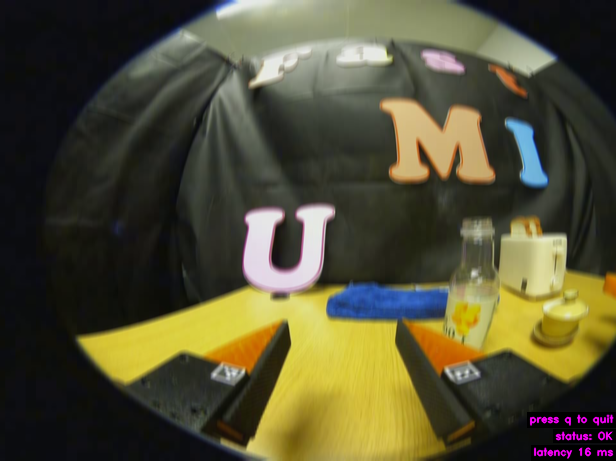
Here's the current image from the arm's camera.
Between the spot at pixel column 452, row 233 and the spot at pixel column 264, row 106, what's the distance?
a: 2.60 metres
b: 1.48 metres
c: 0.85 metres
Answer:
c
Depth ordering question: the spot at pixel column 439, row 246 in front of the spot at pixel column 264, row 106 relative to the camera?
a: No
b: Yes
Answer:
b
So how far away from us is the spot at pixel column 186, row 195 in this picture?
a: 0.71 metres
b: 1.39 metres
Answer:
a
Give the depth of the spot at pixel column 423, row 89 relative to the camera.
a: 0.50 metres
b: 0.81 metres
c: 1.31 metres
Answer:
a
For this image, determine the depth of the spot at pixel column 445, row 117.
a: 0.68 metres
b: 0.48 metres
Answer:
b
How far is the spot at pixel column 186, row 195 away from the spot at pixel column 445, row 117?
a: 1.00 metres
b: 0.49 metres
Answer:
a
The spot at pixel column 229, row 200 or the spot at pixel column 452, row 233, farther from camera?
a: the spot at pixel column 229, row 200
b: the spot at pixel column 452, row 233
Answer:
a
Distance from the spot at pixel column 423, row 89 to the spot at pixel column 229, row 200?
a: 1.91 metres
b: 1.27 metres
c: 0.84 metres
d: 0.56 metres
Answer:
c
